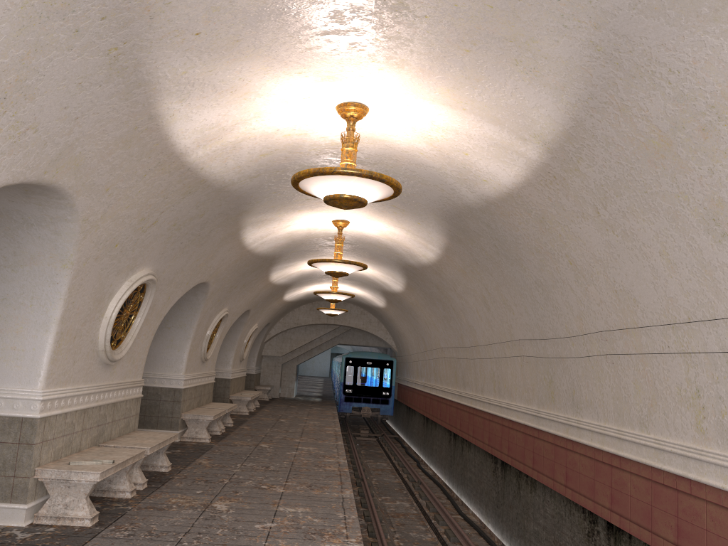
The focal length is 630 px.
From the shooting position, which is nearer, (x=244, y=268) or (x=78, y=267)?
(x=78, y=267)

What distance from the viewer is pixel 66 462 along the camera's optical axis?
20.7 ft

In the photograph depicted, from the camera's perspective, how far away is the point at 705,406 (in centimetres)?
479

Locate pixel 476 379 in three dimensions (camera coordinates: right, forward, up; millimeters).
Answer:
(2165, 12114, -2056)

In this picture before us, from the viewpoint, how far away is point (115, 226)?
6.11m

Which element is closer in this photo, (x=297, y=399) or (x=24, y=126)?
(x=24, y=126)

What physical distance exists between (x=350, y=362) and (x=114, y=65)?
2132 centimetres

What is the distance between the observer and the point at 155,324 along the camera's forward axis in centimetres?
919

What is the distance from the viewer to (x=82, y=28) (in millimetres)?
3585

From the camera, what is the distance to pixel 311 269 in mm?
15990

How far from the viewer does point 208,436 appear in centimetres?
1190

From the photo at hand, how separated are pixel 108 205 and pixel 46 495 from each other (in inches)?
117

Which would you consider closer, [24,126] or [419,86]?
[24,126]

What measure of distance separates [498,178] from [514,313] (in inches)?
123

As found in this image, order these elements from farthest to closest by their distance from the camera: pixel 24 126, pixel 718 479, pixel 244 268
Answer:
pixel 244 268
pixel 718 479
pixel 24 126

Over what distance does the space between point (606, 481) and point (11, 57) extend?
20.5ft

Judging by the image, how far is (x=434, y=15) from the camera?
13.6 ft

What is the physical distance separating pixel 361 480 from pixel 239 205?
318 inches

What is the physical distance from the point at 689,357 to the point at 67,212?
204 inches

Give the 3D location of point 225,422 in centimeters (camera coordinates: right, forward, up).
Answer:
(-324, 1472, -349)

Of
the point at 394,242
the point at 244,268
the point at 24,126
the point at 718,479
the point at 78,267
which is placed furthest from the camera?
the point at 244,268

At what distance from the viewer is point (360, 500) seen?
12.6 meters

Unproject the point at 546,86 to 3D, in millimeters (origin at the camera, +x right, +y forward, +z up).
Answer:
(1285, 4443, 1315)
